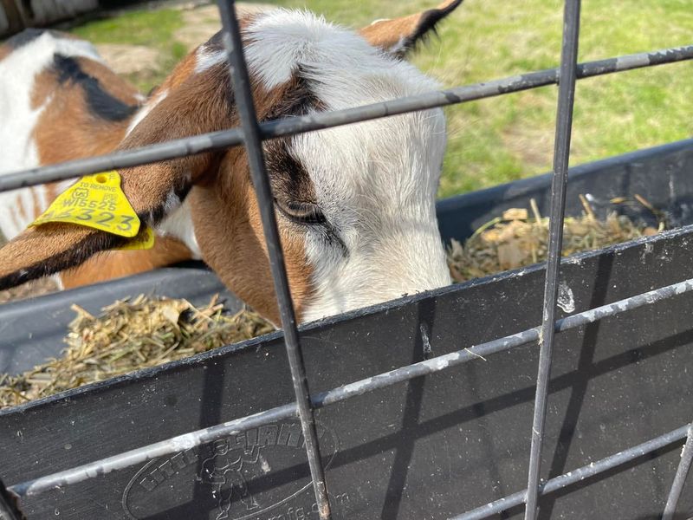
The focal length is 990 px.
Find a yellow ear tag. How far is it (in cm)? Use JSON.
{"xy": [95, 206], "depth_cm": 45.9}
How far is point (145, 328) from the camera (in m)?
0.61
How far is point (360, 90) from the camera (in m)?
0.52
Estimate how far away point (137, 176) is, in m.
0.50
